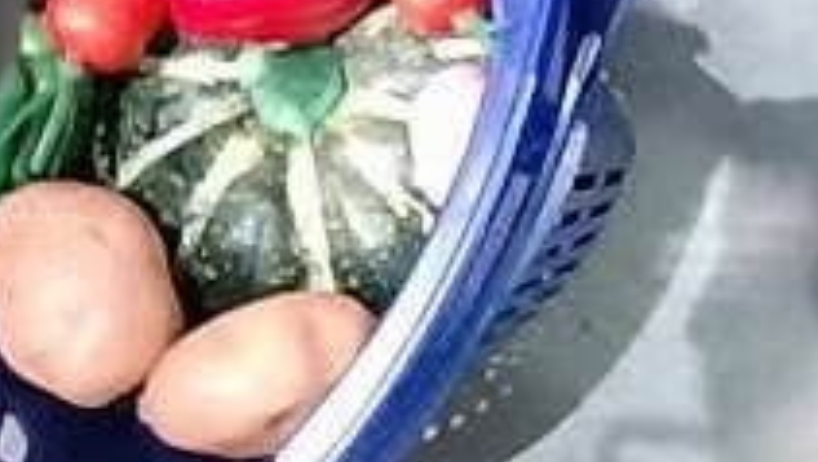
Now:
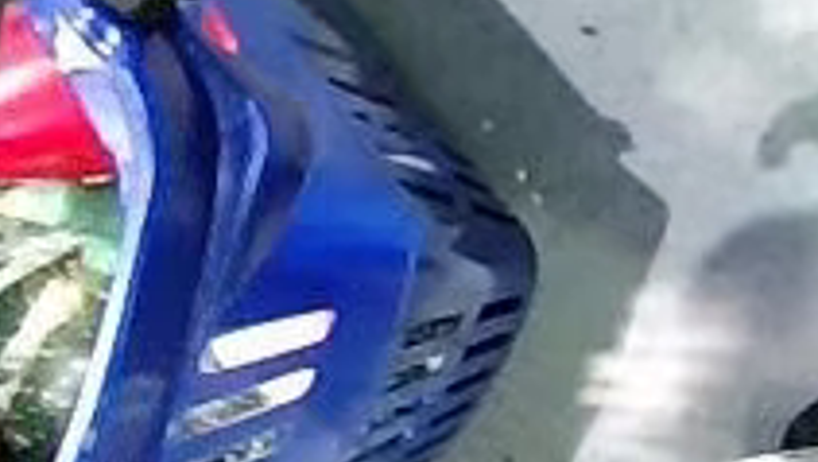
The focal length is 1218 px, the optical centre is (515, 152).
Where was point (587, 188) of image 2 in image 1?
[663, 84]
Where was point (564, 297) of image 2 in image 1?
[648, 178]
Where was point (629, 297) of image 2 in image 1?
[704, 179]
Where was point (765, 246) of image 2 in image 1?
out of view
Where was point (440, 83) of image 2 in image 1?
out of view
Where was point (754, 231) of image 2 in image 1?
out of view
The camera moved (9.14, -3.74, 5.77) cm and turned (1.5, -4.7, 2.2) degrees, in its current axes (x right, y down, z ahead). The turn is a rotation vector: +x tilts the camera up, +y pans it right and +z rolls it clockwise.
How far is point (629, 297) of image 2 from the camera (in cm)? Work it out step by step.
In image 1: (704, 179)
Lens distortion: small
With the camera's turn undone = (704, 179) rotated by (-1.5, 4.7, -2.2) degrees = (810, 202)
Disparity in x = 810 - 629 = 181 px
Pixels from centre = 810 - 515 = 295 px
Depth = (focal length * move right - pixels from centre * move ahead) / disparity = (1218 * 9.14 - 295 * 5.77) / 181 = (11132.52 - 1702.15) / 181 = 9430.37 / 181 = 52.1 cm
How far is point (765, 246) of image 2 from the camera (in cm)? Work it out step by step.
In image 1: out of view, so can't triangulate
Estimated depth: about 50.5 cm
